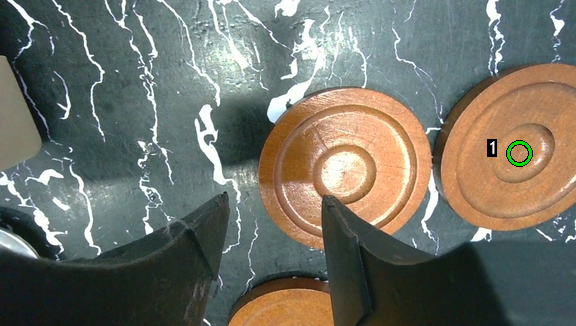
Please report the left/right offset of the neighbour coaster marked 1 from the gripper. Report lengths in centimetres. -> right by 16.1 centimeters
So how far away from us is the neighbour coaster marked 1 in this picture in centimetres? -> approx. 19.2 centimeters
